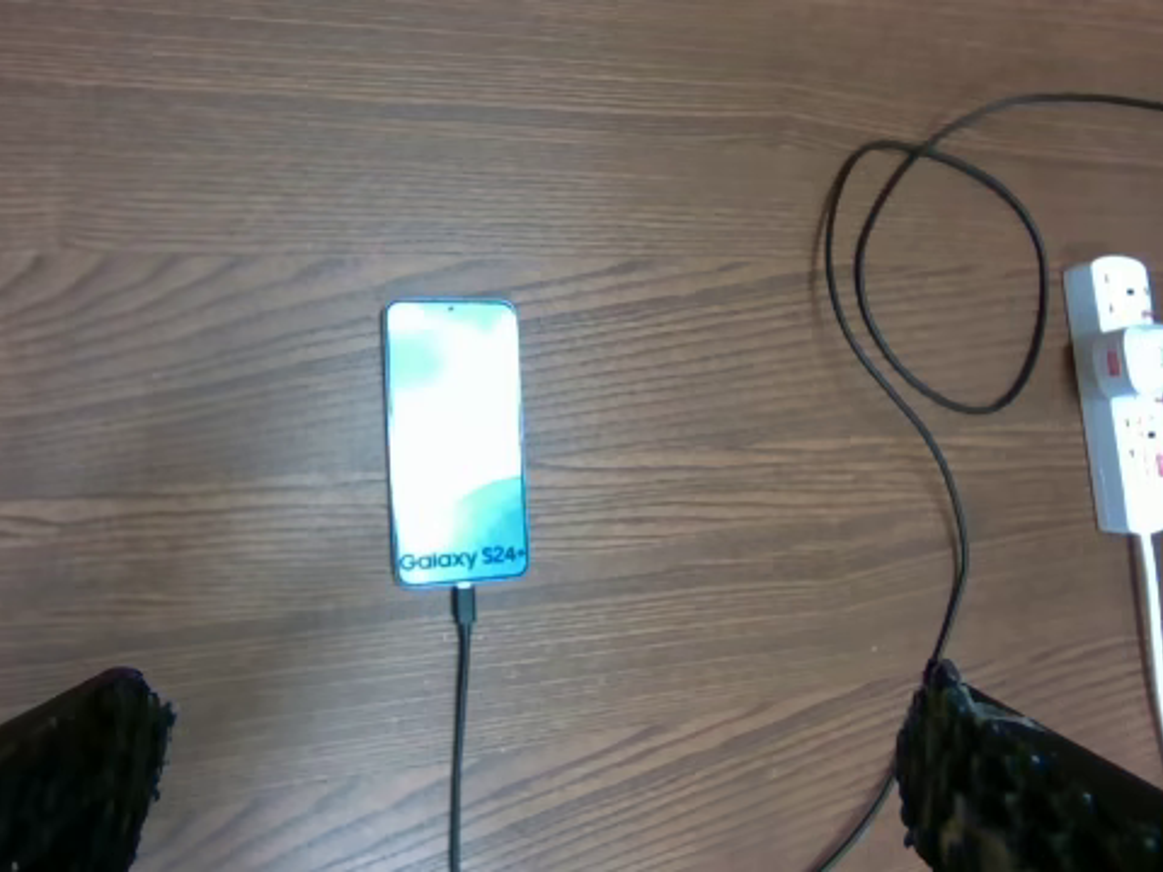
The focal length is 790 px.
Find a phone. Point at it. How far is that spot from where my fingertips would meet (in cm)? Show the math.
Where the fingertips would meet: at (534, 716), depth ~ 9.5 cm
Phone: at (451, 337), depth ~ 44.6 cm
Ahead = object depth - fingertip depth = 44.6 - 9.5 = 35.1 cm
Right of the fingertips ~ -5.0 cm
Down from the fingertips ~ -9.0 cm
Distance = sqrt(ahead**2 + right**2 + down**2) = sqrt(35.1**2 + (-5.0)**2 + (-9.0)**2) = 36.6 cm
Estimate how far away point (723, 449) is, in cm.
50.3
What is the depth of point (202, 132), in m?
0.423
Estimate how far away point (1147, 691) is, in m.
0.599
